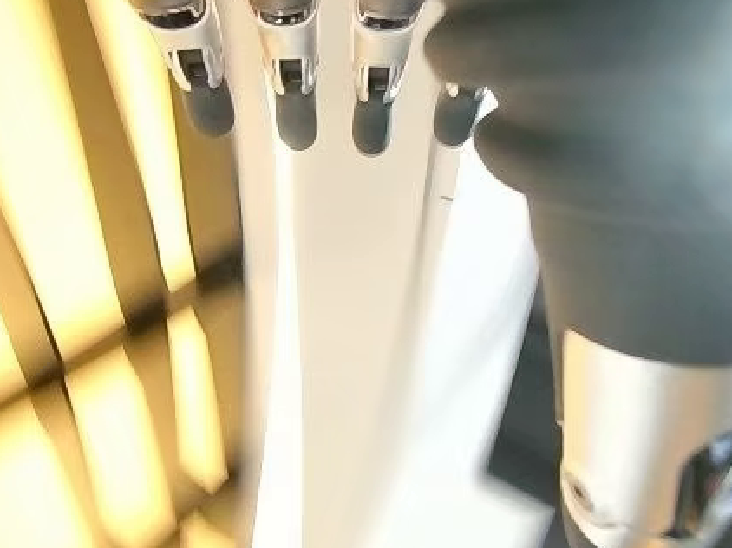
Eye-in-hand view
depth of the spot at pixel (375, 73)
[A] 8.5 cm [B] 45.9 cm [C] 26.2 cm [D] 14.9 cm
[D] 14.9 cm
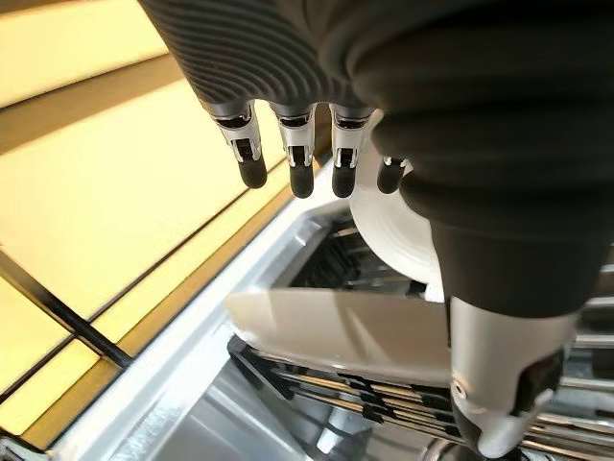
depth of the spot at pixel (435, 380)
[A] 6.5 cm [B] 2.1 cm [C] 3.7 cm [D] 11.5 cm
[D] 11.5 cm
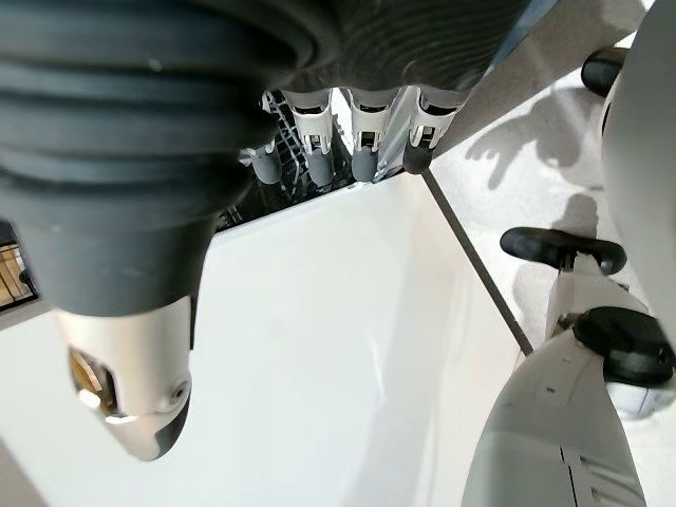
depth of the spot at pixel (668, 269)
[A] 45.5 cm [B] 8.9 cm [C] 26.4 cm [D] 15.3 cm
[D] 15.3 cm
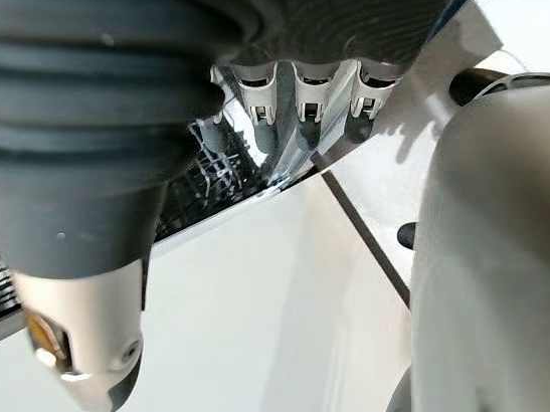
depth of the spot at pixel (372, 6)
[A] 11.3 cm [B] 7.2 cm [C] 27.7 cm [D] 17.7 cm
[B] 7.2 cm
